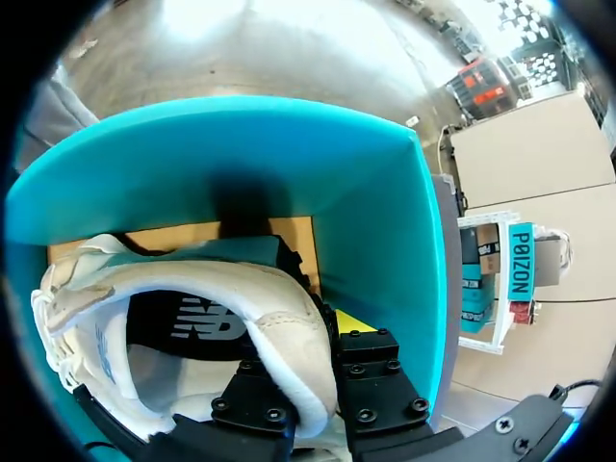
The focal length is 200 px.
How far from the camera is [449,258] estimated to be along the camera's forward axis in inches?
12.59

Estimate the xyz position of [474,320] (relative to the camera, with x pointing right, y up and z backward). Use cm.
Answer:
(94.7, -51.8, -91.6)

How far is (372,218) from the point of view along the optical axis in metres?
0.116

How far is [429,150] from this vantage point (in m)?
1.618

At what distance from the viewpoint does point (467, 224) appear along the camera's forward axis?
957mm

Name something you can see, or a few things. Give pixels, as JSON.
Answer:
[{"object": "shoe", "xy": [192, 288]}]

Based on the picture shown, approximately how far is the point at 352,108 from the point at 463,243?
1.190 meters

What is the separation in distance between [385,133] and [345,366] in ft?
0.322

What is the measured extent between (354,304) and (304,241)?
0.080 metres

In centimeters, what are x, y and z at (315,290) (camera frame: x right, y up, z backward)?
(-0.6, -5.3, -19.6)

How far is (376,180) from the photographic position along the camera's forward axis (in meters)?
0.106

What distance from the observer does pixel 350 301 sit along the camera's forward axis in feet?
0.496

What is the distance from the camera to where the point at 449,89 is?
2.321 metres

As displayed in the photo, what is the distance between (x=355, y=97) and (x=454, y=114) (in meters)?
2.090

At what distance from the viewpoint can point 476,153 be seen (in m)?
1.420

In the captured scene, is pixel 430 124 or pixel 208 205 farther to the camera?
pixel 430 124

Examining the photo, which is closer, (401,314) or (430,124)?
(401,314)

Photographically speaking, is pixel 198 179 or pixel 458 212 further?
pixel 458 212
